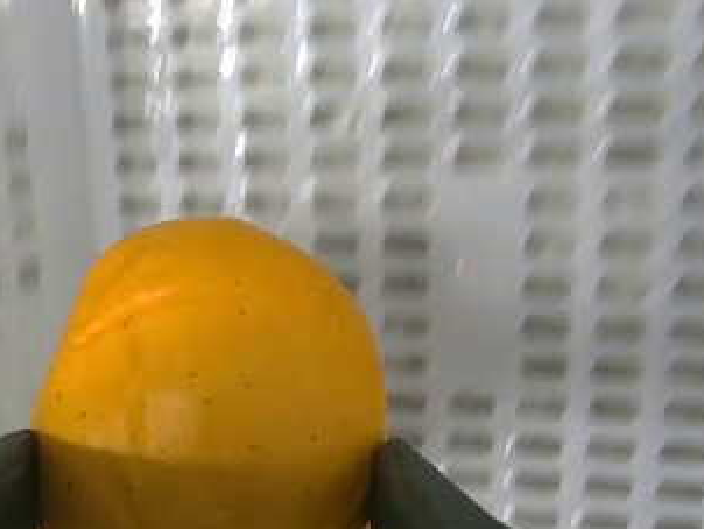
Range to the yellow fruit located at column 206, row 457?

5.2 inches

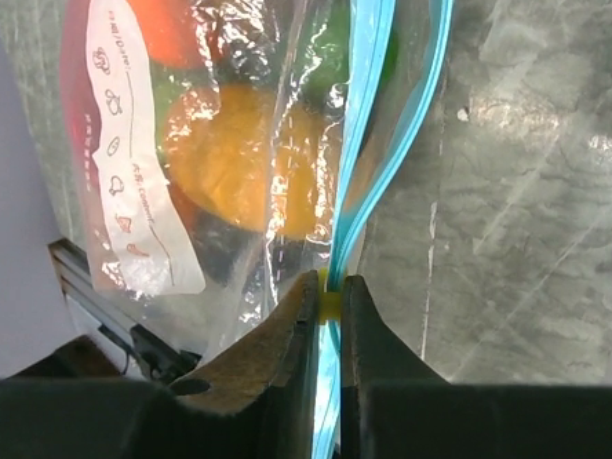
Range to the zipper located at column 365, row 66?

4.7 inches

